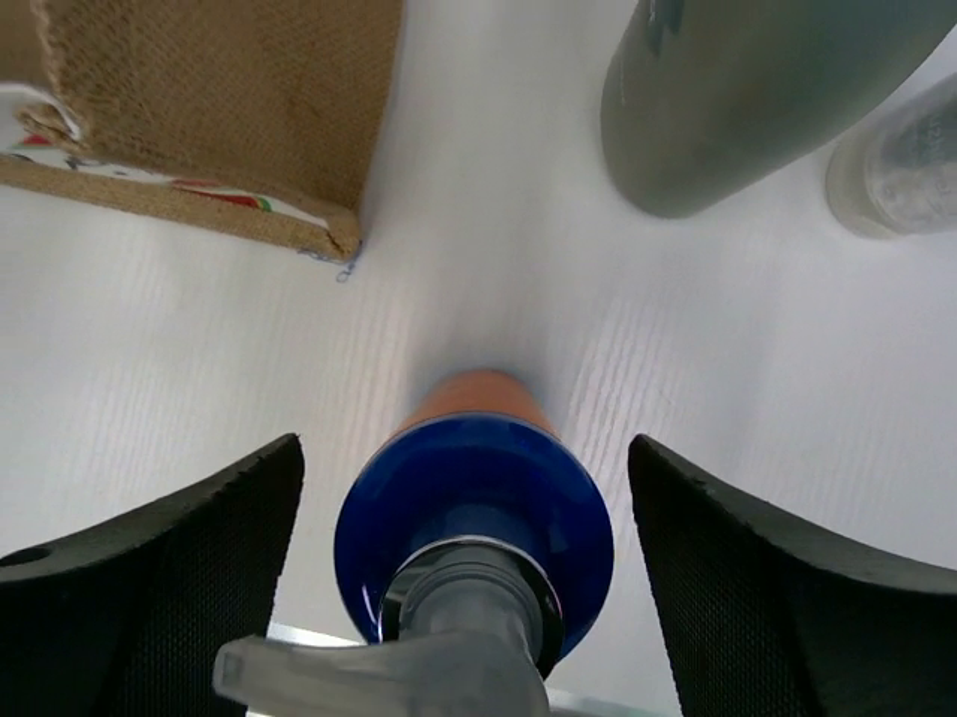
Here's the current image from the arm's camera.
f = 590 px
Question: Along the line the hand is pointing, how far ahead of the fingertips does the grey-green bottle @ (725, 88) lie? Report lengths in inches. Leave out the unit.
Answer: 2.3

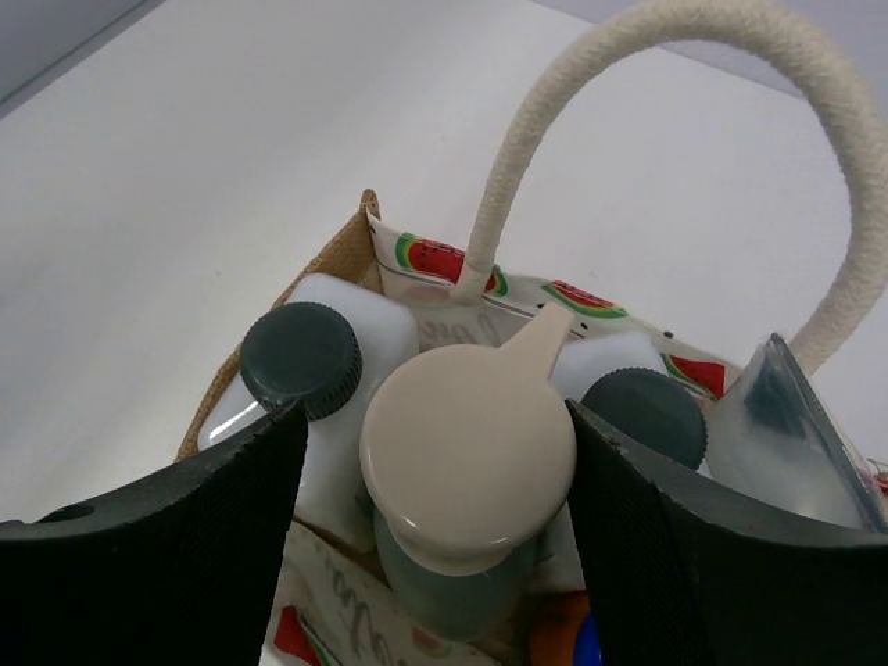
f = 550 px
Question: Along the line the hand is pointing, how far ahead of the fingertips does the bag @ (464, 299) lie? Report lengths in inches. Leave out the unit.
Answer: 2.8

